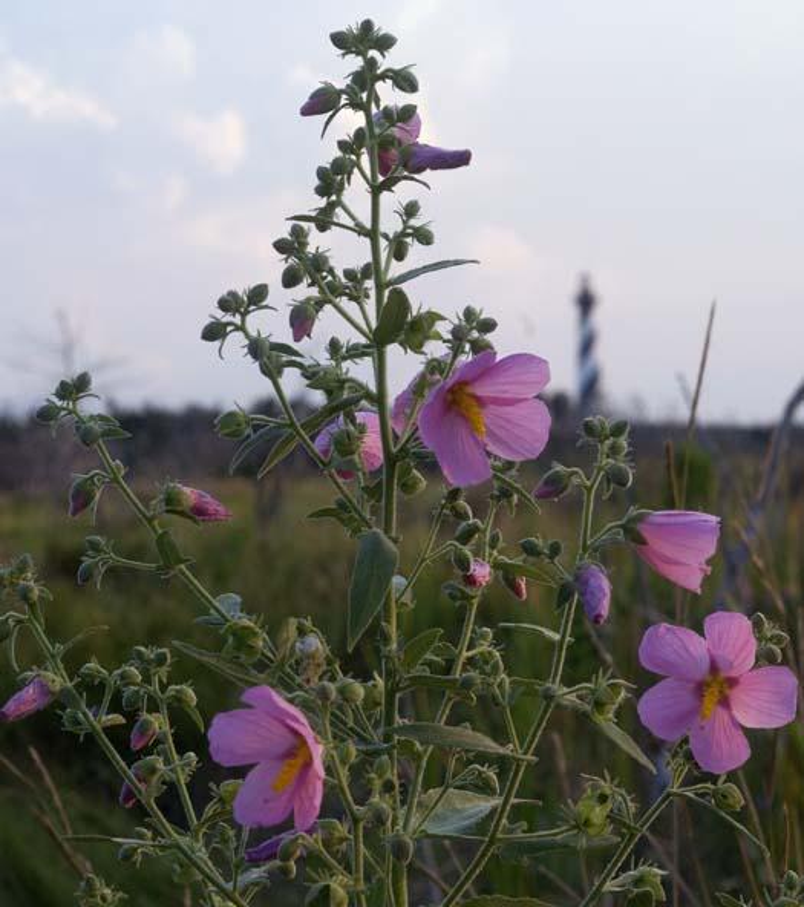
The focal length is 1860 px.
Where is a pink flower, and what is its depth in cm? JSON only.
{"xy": [712, 690], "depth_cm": 73.8}
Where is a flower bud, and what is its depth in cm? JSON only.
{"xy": [593, 592], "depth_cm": 68.9}
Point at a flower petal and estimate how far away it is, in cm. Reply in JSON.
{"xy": [452, 442], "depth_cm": 71.2}
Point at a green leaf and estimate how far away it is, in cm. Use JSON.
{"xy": [454, 739], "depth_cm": 68.0}
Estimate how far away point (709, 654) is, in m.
0.735
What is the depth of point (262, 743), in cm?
67.7
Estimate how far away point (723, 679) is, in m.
0.738
